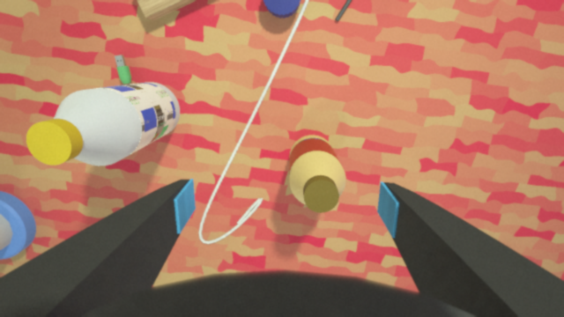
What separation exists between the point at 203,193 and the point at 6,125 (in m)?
0.248

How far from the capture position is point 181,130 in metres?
0.387

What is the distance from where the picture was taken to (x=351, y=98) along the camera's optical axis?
37.2 centimetres

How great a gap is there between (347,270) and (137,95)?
0.335m

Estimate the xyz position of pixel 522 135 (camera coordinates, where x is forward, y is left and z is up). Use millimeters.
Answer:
(379, -282, 27)

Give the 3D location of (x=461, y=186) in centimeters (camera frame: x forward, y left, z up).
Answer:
(39.9, -22.1, -3.4)

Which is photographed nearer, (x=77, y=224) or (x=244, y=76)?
(x=244, y=76)

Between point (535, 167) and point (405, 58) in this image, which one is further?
point (535, 167)

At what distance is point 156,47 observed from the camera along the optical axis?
1.184ft

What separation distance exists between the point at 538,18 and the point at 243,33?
316mm

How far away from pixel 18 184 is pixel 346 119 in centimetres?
42.0

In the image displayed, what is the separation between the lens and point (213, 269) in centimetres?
43.9

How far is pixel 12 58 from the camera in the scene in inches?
14.48

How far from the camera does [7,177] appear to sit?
0.409 metres

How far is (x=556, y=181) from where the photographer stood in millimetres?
394

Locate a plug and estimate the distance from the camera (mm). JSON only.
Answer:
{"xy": [122, 70], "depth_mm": 357}

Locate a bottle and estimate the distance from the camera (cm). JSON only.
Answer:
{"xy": [315, 173], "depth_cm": 28.6}

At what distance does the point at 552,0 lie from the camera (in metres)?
0.339

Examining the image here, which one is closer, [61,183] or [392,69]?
[392,69]
